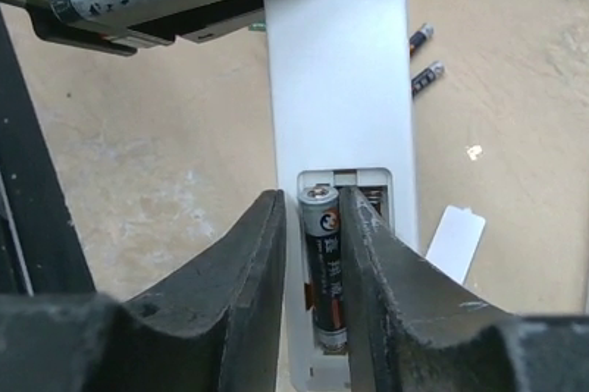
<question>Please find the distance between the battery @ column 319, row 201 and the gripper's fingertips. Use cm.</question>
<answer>Something like 1.0 cm.</answer>
